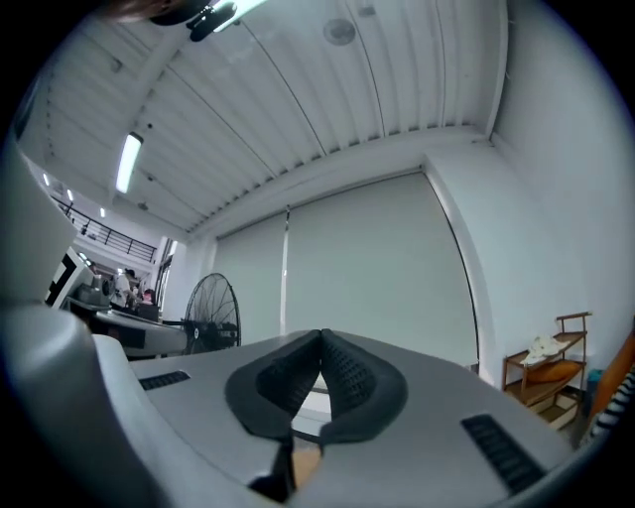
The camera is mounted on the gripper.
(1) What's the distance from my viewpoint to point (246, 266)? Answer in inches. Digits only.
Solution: 84
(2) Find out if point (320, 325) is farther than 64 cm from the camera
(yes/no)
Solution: yes
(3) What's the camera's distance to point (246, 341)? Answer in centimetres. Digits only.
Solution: 171
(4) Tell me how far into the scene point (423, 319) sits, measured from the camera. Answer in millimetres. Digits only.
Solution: 1081
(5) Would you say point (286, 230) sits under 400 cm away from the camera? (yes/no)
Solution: yes
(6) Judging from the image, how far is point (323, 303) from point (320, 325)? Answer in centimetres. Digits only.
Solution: 23
